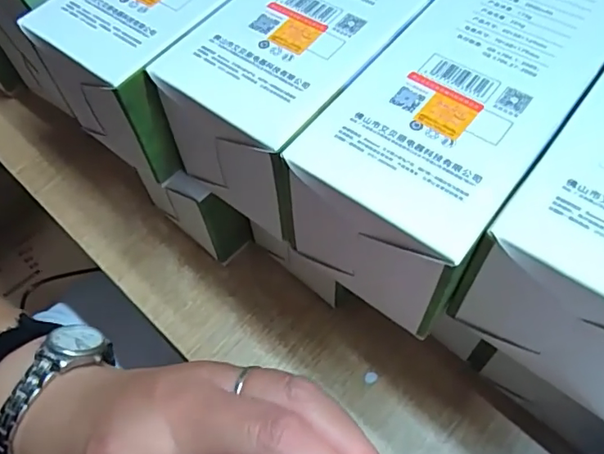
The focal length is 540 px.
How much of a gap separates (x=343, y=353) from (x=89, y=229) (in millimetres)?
176

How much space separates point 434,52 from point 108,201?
23.4 centimetres

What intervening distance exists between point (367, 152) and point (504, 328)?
8.4cm

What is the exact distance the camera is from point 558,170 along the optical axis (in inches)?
6.77

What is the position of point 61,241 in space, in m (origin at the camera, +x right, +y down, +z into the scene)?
(-0.370, 0.021, 0.813)

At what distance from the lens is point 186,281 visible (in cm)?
31.8

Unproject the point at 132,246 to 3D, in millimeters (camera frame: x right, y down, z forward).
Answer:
(-105, 12, 329)

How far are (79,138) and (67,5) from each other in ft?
0.515

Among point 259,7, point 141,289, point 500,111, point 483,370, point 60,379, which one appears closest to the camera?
point 500,111

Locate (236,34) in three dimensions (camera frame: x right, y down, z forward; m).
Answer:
(-0.027, -0.077, 0.212)

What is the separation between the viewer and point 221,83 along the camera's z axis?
20.0 cm

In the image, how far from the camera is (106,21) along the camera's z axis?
0.222 metres

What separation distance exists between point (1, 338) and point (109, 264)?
0.237ft

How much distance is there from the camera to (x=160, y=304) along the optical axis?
12.26 inches

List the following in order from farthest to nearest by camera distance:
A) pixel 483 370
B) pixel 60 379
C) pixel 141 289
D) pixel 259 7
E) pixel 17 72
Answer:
pixel 17 72, pixel 141 289, pixel 483 370, pixel 60 379, pixel 259 7

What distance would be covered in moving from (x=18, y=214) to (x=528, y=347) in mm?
784

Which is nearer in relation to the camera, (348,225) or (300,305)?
(348,225)

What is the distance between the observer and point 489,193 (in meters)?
0.171

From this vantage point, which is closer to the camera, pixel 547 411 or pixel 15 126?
pixel 547 411

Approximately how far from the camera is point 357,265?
0.694 ft

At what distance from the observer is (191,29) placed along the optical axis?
0.217 m

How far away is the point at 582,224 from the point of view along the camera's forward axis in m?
0.163
